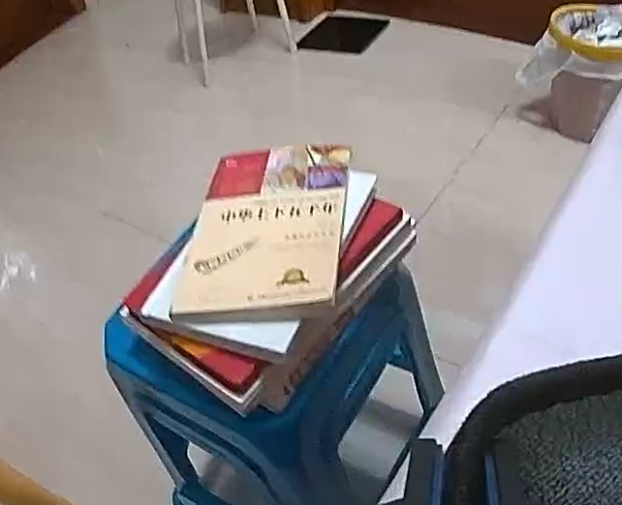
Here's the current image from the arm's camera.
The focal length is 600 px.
- Looking from the camera, how much further away is the spot at pixel (23, 76) than the spot at pixel (540, 190)? Answer in a sentence.
- The depth gap between the spot at pixel (540, 190) and the farther spot at pixel (23, 76) is 1063 mm.
- Between the spot at pixel (263, 268) and the blue stool at (270, 418), what's the distance? Answer in a sentence.
- The segment joining the spot at pixel (263, 268) and the blue stool at (270, 418) has a length of 138 mm.
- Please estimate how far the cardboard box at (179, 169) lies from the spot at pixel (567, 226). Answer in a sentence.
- No cardboard box in view, so I can't say.
